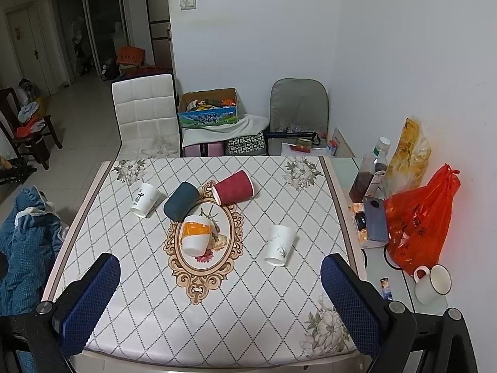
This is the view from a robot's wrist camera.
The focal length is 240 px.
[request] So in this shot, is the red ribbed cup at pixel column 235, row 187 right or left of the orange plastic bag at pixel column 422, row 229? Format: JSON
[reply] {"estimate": "left"}
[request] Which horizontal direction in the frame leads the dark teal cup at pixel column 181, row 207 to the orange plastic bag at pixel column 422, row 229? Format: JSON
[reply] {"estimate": "right"}
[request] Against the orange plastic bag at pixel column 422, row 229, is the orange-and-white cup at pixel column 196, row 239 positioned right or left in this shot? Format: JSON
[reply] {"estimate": "left"}
